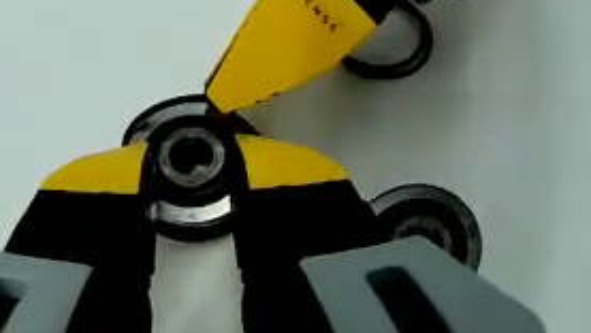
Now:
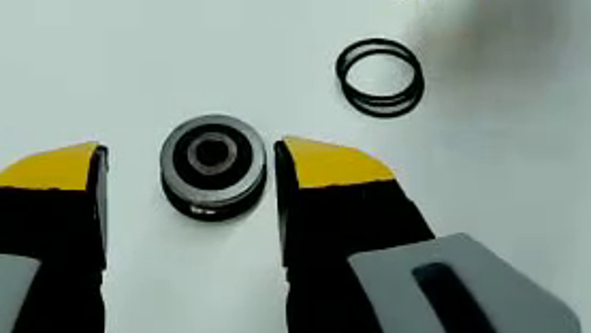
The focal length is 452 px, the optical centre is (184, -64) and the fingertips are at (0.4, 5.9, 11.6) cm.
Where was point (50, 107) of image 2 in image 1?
out of view
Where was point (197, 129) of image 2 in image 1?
[169, 124]
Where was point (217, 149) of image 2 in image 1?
[197, 148]
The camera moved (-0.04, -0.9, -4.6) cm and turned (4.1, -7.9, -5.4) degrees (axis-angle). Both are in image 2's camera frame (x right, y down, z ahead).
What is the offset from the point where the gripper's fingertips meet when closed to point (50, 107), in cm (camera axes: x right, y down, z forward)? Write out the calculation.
In image 1: out of view, so can't triangulate
Depth by eye ≈ 21.0 cm
Right of the camera ≈ -6.8 cm
Down from the camera ≈ 8.7 cm
From the fingertips = (right, down, depth) - fingertips = (-6.8, 8.7, 21.0) - (0.4, 5.9, 11.6) = (-7.2, 2.8, 9.4) cm
If I closed now, would that point be between the fingertips? no
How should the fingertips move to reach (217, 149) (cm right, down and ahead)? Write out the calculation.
In image 1: (197, 148)
Lens distortion: large, but it has little effect on this depth
With the camera's turn undone = (197, 148) rotated by (-4.1, 7.9, 5.4) degrees = (239, 195)
Shift in y = 195 - 149 = 46 px
Pixels from centre = 195 - (-64) = 259 px
Depth = (focal length * move down - pixels from centre * move ahead) / shift = (452 * (-0.9) - 259 * (-4.6)) / 46 = (-406.8 - (-1191.4)) / 46 = 784.6 / 46 = 17.1 cm
Right of the camera ≈ 1.3 cm
Down from the camera ≈ 8.8 cm
From the fingertips = (right, down, depth) - fingertips = (1.3, 8.8, 17.1) - (0.4, 5.9, 11.6) = (0.9, 2.9, 5.5) cm
If I closed now, would that point be between the fingertips? no
